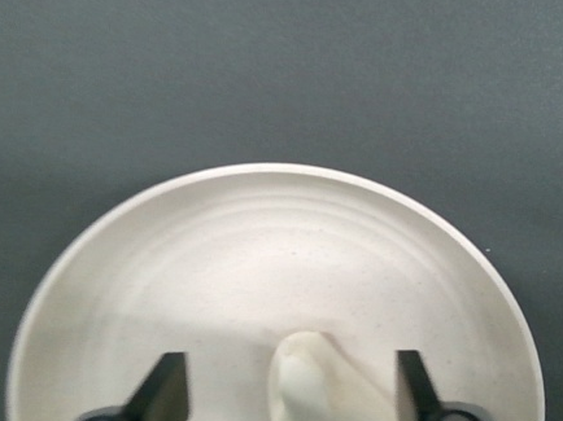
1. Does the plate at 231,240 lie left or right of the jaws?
Left
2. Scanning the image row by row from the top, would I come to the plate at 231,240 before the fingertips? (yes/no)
Yes
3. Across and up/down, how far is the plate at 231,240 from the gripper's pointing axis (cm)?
2.5cm left and 4.6cm up
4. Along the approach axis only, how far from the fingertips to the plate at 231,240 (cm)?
3.3cm
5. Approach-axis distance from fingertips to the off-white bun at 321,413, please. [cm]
2.6cm
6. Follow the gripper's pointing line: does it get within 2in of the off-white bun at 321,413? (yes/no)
Yes
